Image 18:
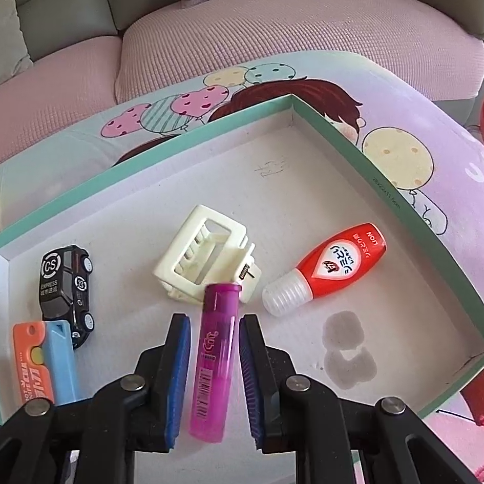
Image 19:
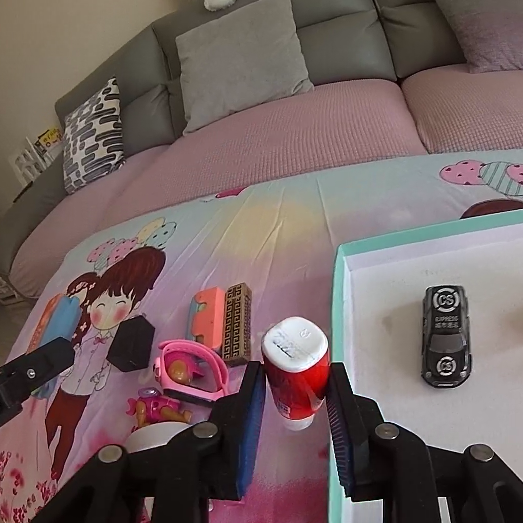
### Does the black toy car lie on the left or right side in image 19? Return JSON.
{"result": "right"}

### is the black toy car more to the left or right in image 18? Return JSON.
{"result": "left"}

